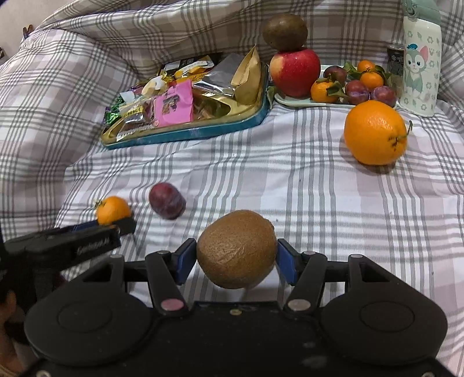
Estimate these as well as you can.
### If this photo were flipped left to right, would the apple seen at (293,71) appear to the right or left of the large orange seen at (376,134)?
Right.

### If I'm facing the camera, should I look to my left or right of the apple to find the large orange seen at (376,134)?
Left.

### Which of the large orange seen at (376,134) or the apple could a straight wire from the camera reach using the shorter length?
The large orange.

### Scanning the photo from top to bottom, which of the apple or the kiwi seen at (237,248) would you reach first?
The apple.

